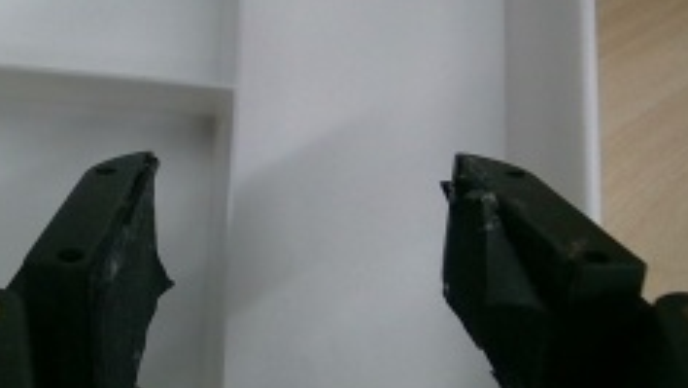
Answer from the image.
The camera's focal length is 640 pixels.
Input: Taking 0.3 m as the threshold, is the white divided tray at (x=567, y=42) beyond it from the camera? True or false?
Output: false
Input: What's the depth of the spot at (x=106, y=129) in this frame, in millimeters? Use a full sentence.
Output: The range from the camera to the spot at (x=106, y=129) is 143 mm.
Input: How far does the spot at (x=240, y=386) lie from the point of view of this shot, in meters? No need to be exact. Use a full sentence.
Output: From the lens, the spot at (x=240, y=386) is about 0.14 m away.
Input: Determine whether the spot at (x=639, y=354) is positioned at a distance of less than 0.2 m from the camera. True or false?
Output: true
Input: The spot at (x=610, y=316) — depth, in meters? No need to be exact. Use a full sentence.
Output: The range from the camera to the spot at (x=610, y=316) is 0.08 m.
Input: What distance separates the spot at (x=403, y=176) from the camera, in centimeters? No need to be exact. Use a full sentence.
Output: Relative to the camera, the spot at (x=403, y=176) sits at a depth of 16 cm.
